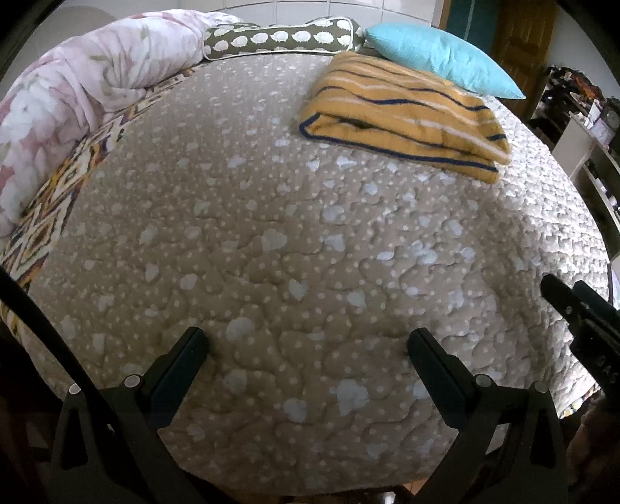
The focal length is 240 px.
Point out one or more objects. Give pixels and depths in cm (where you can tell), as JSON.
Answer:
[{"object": "garment", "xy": [403, 116], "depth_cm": 17.1}, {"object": "rolled pink floral duvet", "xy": [78, 85]}]

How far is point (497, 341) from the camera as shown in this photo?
0.367ft

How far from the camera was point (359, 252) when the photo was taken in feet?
0.464

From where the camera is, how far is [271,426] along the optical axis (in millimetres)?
92

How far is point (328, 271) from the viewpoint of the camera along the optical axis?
135 mm

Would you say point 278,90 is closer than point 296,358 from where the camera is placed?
No

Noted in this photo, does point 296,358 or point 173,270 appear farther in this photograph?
point 173,270

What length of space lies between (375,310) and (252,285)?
0.069 m

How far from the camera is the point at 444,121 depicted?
16.4 centimetres

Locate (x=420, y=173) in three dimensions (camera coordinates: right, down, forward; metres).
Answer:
(0.100, -0.077, 0.186)

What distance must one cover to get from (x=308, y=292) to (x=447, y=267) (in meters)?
0.092

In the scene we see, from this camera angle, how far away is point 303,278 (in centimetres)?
13.2

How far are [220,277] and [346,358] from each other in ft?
0.269

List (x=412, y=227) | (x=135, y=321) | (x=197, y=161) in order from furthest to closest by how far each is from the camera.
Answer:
1. (x=197, y=161)
2. (x=412, y=227)
3. (x=135, y=321)

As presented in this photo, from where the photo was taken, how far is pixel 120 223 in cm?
15.1

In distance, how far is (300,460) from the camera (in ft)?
0.277

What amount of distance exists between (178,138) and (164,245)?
0.159 m

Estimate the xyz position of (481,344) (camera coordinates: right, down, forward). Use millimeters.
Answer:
(107, 52, 112)
